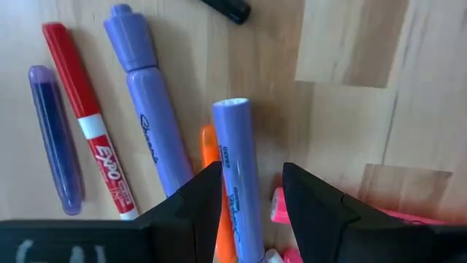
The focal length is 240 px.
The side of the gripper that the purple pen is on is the left.
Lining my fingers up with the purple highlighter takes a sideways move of 7 mm to the left.
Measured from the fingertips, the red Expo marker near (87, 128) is 93 mm away.
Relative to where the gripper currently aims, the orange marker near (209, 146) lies 23 mm to the left and 7 mm up.
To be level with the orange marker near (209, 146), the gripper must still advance 17 mm.
